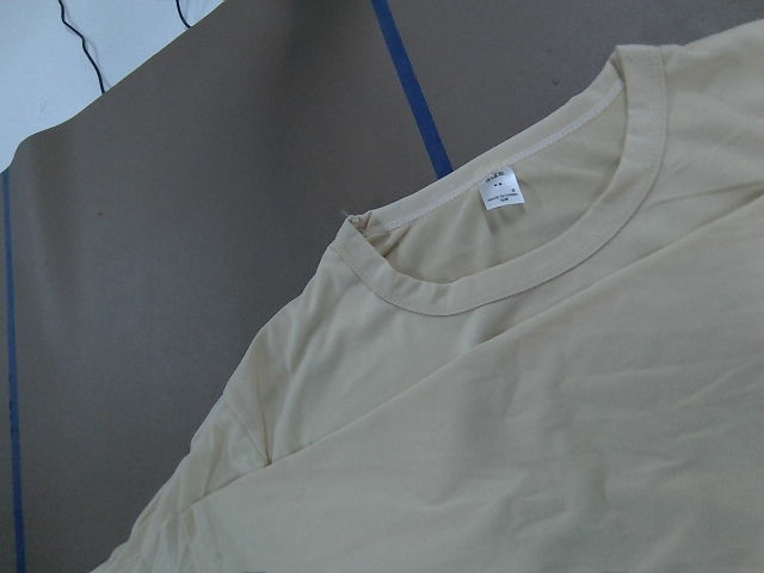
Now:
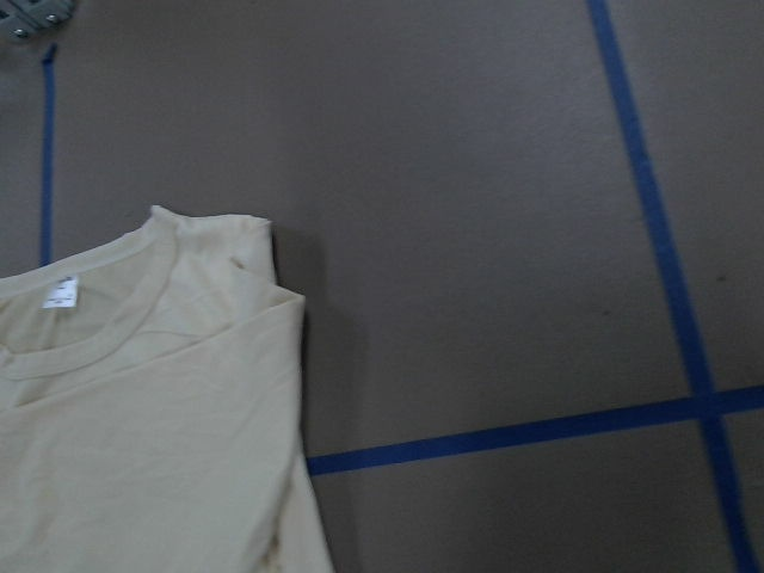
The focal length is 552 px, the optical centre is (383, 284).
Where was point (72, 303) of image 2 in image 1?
[521, 199]
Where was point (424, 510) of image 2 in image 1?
out of view
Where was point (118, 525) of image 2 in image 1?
[743, 459]
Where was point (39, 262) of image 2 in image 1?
[437, 173]
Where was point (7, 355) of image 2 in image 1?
[433, 287]
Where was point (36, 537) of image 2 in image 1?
[599, 502]
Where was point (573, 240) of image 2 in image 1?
out of view
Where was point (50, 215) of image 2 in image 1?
[434, 117]
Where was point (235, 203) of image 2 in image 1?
[739, 13]
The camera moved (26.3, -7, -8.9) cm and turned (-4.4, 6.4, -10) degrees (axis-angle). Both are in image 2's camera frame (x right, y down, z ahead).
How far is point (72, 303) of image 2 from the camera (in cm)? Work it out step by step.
In image 1: (521, 199)
Lens distortion: small
With the camera's turn undone = (521, 199) rotated by (4.4, -6.4, 10) degrees = (475, 177)
Shift in x = 475 − 72 = 403 px
Pixels from centre = 475 − 383 = 92 px
Depth = (focal length × move right − pixels from centre × move ahead) ÷ shift = (552 × 26.3 − 92 × (-8.9)) ÷ 403 = (14517.6 − (-818.8)) ÷ 403 = 15336.4 ÷ 403 = 38.1 cm
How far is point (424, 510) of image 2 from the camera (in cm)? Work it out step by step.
In image 1: out of view, so can't triangulate
Estimated depth ≈ 28.5 cm
